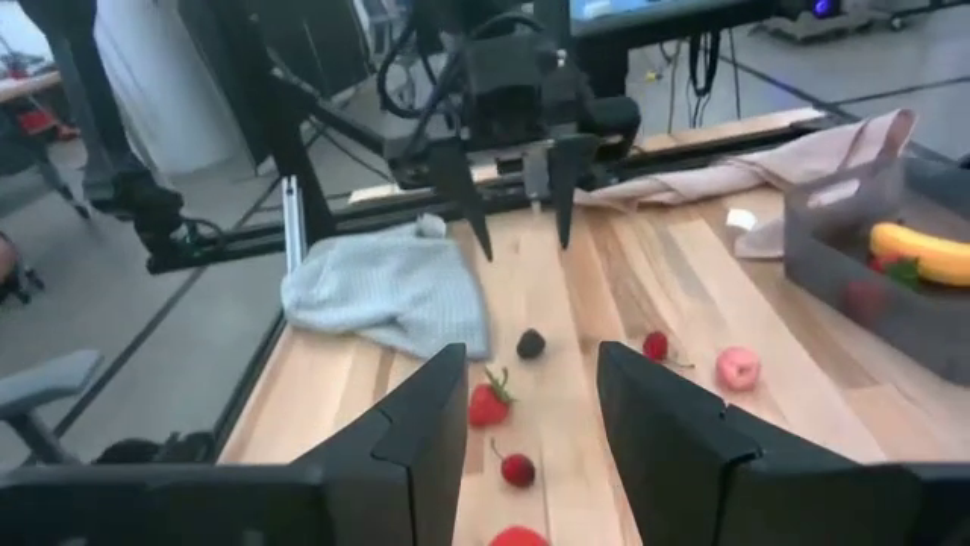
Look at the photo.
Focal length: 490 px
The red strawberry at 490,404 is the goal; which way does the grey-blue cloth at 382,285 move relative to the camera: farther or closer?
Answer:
closer
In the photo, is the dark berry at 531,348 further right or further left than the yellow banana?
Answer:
left
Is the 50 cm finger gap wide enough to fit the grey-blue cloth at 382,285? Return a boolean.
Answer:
true
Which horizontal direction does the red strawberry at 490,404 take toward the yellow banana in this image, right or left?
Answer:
right
